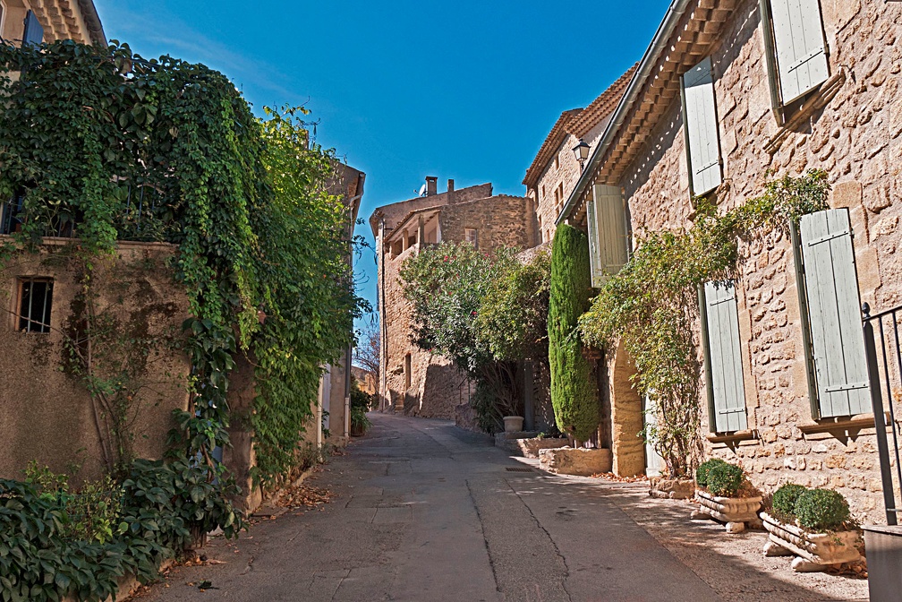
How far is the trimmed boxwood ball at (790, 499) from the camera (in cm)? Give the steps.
Opposite edges: (795, 483), (780, 519)
Real size ≈ 30.5 cm
Apparent size = √((795 - 780)² + (519 - 483)²) = 39 px
Focal length ≈ 690 px
Depth = focal length · real size / apparent size = 690 · 30.5 / 39 = 539.6 cm
